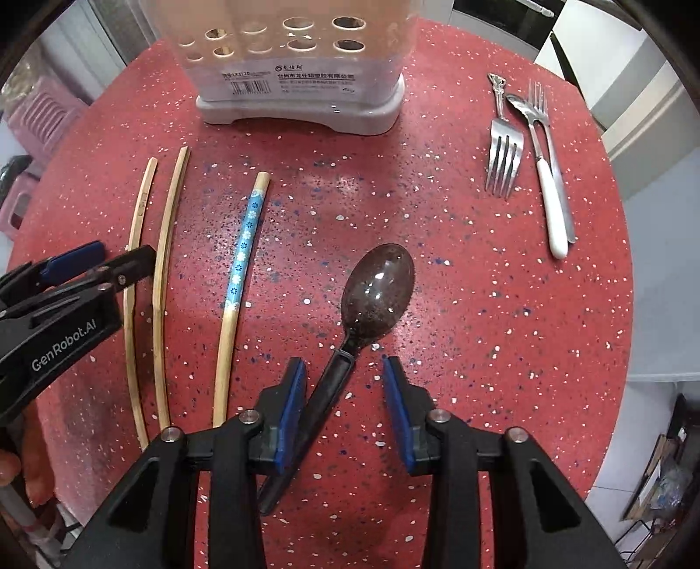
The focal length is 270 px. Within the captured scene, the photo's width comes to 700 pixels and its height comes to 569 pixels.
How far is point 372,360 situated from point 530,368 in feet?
0.311

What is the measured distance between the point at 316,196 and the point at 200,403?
13.1 centimetres

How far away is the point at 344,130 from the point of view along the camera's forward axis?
0.487 ft

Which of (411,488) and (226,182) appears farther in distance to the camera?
(226,182)

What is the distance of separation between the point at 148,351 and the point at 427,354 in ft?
0.512

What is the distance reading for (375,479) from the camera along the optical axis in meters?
0.115

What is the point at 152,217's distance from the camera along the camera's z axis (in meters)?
0.143

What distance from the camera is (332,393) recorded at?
0.118 metres

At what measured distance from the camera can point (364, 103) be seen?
0.420 ft

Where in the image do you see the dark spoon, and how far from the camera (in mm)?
(376, 293), 118 mm

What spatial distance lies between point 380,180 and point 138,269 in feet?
0.481

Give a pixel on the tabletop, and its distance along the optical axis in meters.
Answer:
(503, 328), 0.128 meters

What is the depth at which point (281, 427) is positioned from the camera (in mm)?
74

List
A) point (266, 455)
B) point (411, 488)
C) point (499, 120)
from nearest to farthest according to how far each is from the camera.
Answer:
point (266, 455) → point (411, 488) → point (499, 120)

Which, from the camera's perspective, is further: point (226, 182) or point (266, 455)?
point (226, 182)

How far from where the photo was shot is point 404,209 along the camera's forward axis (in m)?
0.141

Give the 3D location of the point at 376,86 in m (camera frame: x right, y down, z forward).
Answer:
(0.019, -0.120, 0.115)

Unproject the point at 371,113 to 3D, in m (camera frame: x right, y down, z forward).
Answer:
(0.017, -0.111, 0.133)

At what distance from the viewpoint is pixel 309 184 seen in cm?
14.4
